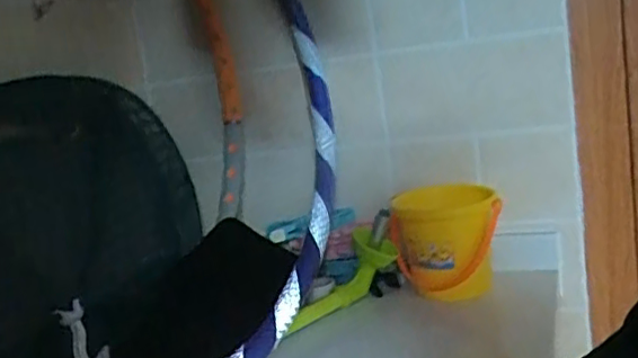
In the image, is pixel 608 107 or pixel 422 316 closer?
pixel 422 316

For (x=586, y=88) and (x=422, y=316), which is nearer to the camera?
(x=422, y=316)

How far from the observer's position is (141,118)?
1.253 m

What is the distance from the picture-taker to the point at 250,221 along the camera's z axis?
123.2 centimetres

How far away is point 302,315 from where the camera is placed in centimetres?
99.2

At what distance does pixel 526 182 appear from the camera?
3.559ft

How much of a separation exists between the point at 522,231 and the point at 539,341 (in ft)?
0.572

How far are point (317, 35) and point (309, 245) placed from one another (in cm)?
35.0

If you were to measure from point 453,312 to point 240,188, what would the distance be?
1.358ft

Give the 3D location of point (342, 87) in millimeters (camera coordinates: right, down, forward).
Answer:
(38, -149, 1097)

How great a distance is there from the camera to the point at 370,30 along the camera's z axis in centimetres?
111.6

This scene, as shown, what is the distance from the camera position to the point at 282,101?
1.237 m

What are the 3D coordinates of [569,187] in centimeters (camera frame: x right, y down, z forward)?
(40.2, 1.4, 108.3)

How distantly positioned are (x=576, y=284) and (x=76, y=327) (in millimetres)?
765

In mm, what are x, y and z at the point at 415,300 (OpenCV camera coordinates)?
(158, 198, 1106)

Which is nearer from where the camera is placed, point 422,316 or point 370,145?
point 422,316

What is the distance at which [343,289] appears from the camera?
1062 millimetres

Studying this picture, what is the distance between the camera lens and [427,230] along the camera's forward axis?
1.009m

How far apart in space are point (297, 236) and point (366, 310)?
19.2cm

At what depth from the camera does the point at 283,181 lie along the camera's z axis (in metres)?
1.272

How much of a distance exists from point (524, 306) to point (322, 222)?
13.62 inches
